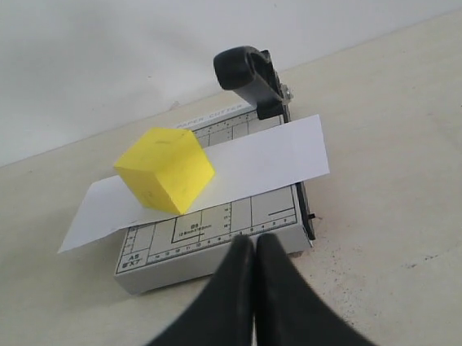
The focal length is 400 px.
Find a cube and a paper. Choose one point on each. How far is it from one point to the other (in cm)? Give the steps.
Cube: pixel (165, 168), depth ≈ 36.1 cm
Paper: pixel (275, 158), depth ≈ 40.3 cm
Gap in the image plane ≈ 10.1 cm
Depth gap = 40.3 − 36.1 = 4.2 cm
Distance = √(gap in the image plane² + depth gap²) = √(10.1² + 4.2²) = 10.9 cm
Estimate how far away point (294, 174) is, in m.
0.373
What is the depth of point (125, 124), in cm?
68.2
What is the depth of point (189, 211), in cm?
38.9
